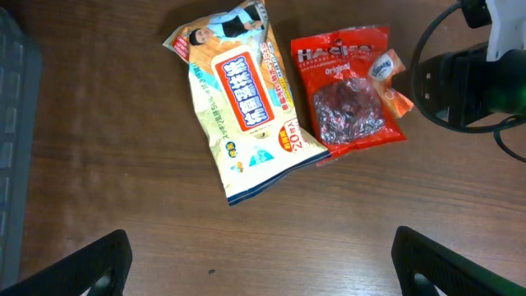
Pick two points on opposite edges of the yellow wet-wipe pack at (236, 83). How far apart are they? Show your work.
Actual span ≈ 20.3 cm
Endpoints: (207, 16), (278, 178)
Apparent span = √((278 − 207)² + (178 − 16)²) = 177 px
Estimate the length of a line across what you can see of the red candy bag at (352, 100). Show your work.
Actual span ≈ 14.4 cm
Endpoints: (338, 31), (362, 148)
Apparent span = √((362 − 338)² + (148 − 31)²) = 119 px
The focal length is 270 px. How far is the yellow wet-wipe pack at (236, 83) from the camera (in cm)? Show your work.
Distance from the camera = focal length × actual span ÷ apparent span = 270 × 20.3 ÷ 177 = 31.0 cm
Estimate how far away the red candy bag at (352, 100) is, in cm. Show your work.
Distance from the camera = focal length × actual span ÷ apparent span = 270 × 14.4 ÷ 119 = 32.7 cm
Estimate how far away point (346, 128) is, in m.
0.32
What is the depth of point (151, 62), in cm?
33.6
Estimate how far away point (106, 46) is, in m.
0.33
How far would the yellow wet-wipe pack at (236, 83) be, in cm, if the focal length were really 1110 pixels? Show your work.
Distance from the camera = focal length × actual span ÷ apparent span = 1110 × 20.3 ÷ 177 = 127.3 cm
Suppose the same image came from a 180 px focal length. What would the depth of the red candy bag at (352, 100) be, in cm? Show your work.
Distance from the camera = focal length × actual span ÷ apparent span = 180 × 14.4 ÷ 119 = 21.8 cm
